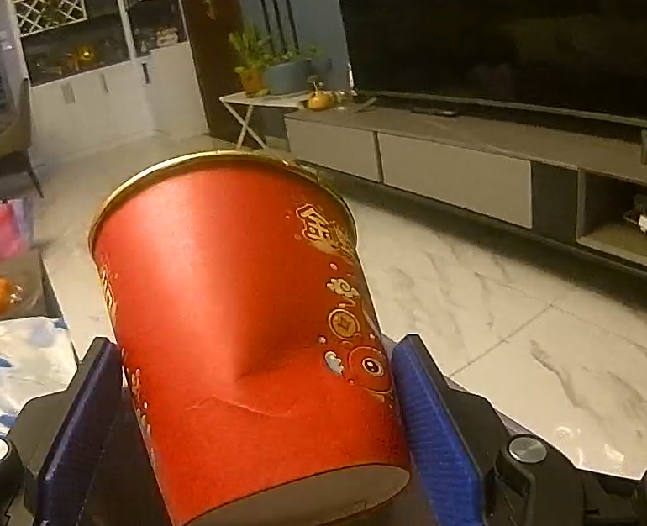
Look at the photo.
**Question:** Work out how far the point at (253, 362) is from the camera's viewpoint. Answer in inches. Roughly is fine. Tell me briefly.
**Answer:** From where the picture was taken, the point at (253, 362) is about 4 inches away.

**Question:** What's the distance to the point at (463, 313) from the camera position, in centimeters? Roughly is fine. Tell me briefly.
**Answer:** The estimated depth of the point at (463, 313) from the camera is 136 centimeters.

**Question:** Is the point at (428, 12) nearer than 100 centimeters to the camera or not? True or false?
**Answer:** False.

